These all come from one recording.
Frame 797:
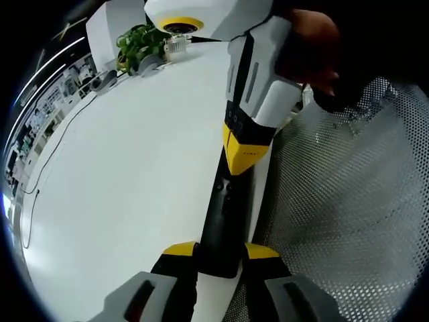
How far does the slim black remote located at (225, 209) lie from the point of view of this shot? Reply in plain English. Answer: About 126 mm.
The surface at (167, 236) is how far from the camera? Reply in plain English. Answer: The depth is 128 mm.
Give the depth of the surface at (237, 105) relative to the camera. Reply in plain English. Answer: That's 99 mm.
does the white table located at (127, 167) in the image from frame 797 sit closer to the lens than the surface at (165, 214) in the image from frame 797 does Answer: No.
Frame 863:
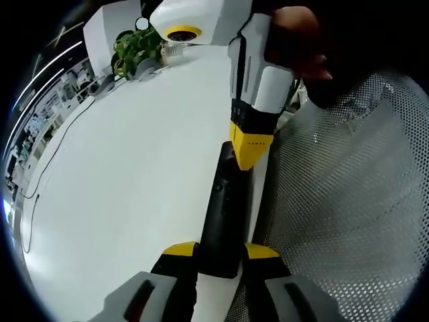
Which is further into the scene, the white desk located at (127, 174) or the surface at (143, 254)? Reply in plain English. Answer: I think the white desk located at (127, 174).
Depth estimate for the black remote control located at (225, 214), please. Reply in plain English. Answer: Its depth is about 124 mm.
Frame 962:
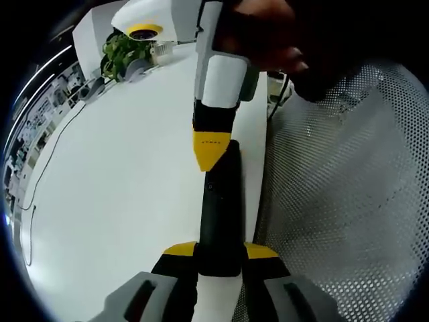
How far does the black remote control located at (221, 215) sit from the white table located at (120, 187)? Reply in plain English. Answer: Best guess: 144 mm.
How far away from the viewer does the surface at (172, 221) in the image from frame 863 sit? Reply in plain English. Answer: Its depth is about 138 mm.
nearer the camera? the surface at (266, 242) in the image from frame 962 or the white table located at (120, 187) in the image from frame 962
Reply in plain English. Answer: Pretty sure it's the surface at (266, 242) in the image from frame 962.
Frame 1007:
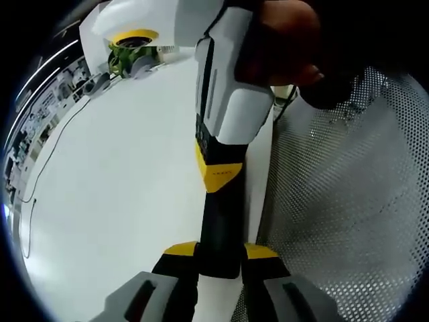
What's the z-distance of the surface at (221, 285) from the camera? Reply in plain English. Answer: Depth: 103 mm.
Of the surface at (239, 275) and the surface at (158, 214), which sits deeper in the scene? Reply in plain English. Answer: Probably the surface at (158, 214).
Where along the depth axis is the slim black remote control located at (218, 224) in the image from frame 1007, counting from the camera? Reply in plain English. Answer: The camera is 121 mm from the slim black remote control located at (218, 224) in the image from frame 1007.
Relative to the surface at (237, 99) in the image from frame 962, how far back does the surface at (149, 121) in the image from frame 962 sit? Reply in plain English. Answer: My estimate is 156 mm.
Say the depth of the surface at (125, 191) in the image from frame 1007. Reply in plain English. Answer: Roughly 154 mm from the viewpoint.
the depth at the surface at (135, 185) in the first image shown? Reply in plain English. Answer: Looks like 159 mm.
